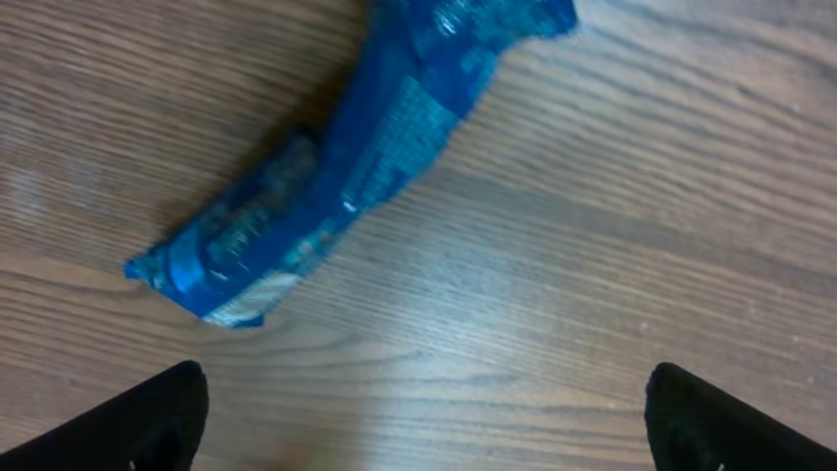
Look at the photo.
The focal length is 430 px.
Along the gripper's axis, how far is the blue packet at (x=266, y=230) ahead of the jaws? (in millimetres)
around 49 mm

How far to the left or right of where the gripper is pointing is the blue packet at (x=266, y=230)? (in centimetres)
4.8 cm left

